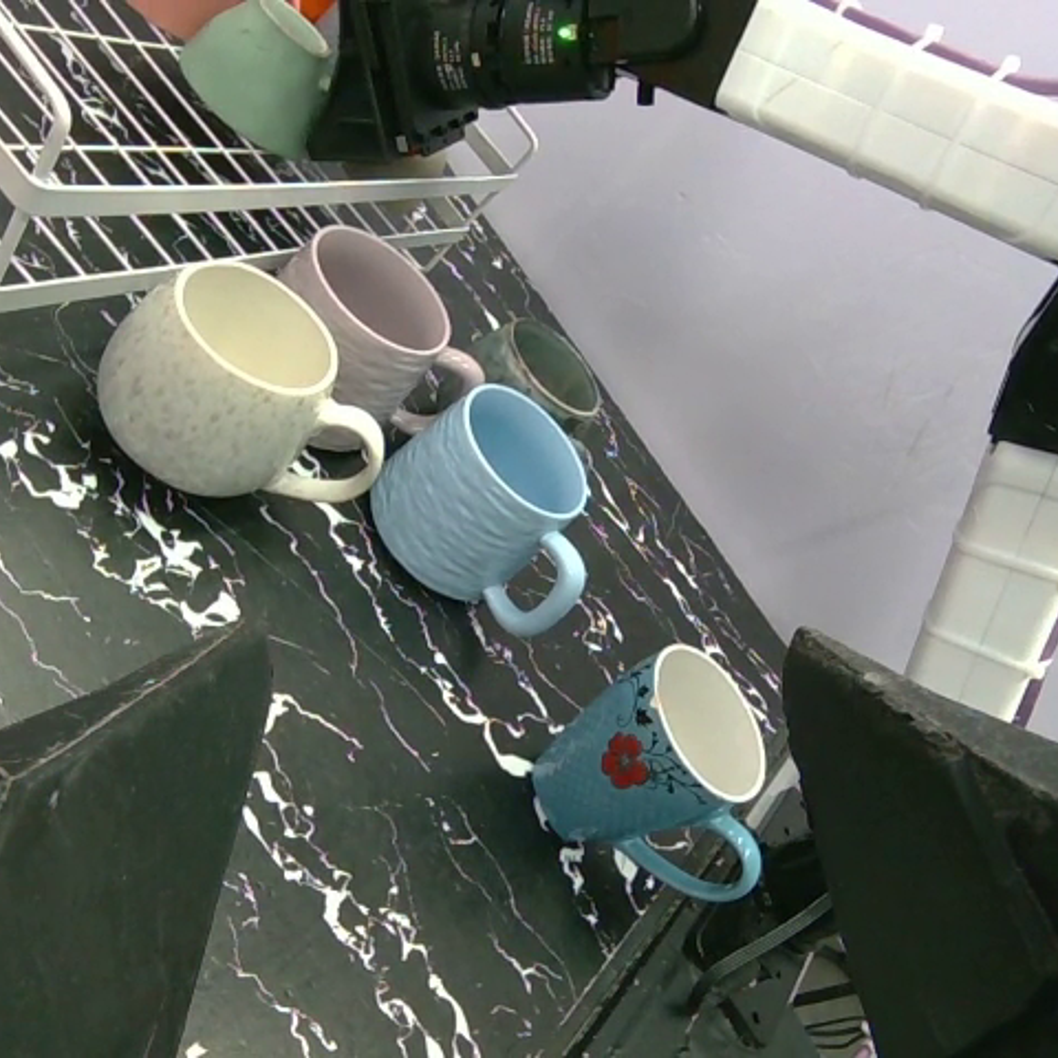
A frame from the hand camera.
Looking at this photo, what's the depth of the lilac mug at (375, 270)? 50 centimetres
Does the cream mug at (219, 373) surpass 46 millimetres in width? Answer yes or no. Yes
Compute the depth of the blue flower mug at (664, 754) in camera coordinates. 39 centimetres
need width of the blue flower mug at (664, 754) 11 centimetres
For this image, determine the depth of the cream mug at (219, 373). 35 centimetres
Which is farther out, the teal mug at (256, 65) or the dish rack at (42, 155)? The teal mug
